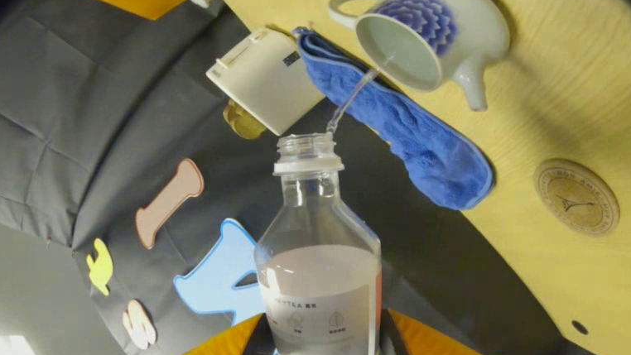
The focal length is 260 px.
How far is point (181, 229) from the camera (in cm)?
63.3
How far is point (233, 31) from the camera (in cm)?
46.3
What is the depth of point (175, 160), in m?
0.575
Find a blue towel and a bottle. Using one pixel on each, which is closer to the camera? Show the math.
Blue towel: at (450, 171), depth ≈ 32.3 cm
Bottle: at (318, 258), depth ≈ 10.3 cm
Compare the depths: 10.3 < 32.3
Answer: bottle
